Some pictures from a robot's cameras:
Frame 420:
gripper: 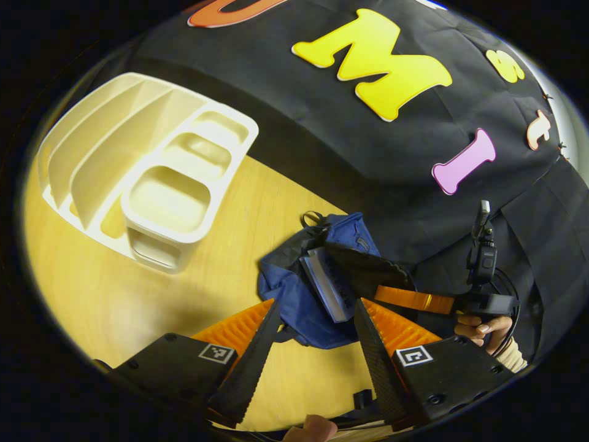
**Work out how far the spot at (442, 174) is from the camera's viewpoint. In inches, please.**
18.8 inches.

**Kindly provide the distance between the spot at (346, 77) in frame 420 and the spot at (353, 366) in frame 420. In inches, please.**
29.0 inches.

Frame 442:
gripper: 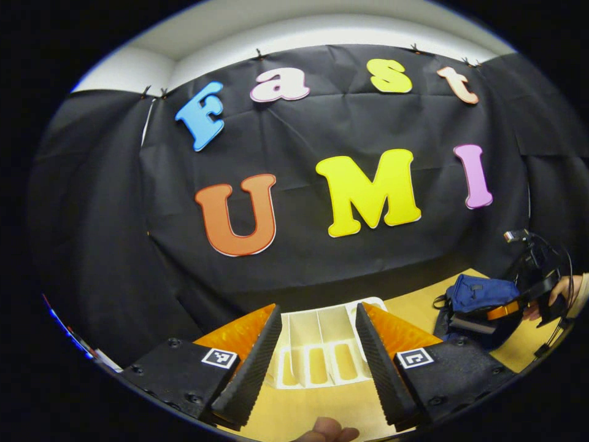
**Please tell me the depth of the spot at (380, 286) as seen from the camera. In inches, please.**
23.3 inches.

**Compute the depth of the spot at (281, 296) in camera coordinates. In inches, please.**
24.5 inches.

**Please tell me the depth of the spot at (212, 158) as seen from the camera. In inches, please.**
22.7 inches.

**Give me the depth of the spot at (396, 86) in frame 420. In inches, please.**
11.9 inches.

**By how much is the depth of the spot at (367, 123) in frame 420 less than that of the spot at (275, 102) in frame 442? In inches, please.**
6.0 inches.

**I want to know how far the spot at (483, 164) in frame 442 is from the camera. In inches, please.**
18.8 inches.

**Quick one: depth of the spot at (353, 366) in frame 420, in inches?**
12.5 inches.

